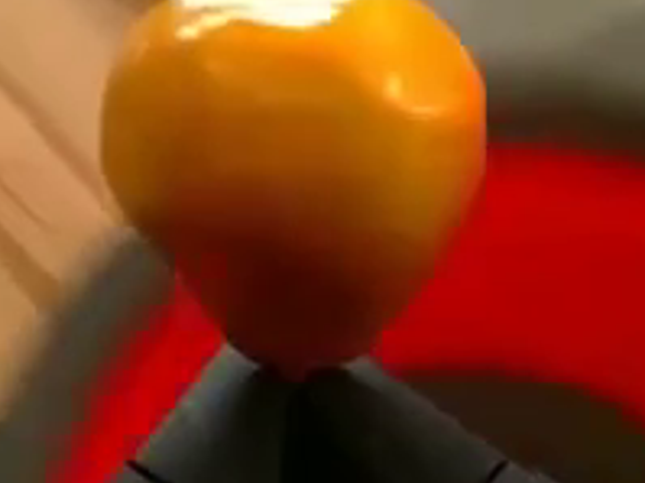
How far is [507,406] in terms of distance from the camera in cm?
21.7

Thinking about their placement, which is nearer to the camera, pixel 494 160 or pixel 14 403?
pixel 14 403

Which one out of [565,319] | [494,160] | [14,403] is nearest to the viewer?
[14,403]

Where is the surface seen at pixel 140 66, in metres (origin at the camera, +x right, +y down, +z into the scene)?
(-0.015, -0.014, 0.082)

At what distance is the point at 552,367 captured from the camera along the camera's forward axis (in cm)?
21.8

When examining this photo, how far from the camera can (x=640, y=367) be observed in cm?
21.6

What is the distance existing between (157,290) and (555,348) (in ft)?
0.310

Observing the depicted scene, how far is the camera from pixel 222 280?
0.278ft

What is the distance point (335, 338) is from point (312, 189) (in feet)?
0.054

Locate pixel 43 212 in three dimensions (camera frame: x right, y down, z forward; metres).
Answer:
(-0.104, -0.011, 0.381)

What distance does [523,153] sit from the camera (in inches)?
7.36

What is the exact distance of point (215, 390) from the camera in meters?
0.089

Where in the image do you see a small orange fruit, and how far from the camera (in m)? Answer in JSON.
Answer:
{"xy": [293, 160], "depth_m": 0.078}

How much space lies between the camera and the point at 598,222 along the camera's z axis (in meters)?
0.197

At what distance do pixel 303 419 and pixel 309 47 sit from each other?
3.0cm

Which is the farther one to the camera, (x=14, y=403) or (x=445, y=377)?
(x=445, y=377)

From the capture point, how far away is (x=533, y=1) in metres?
1.636
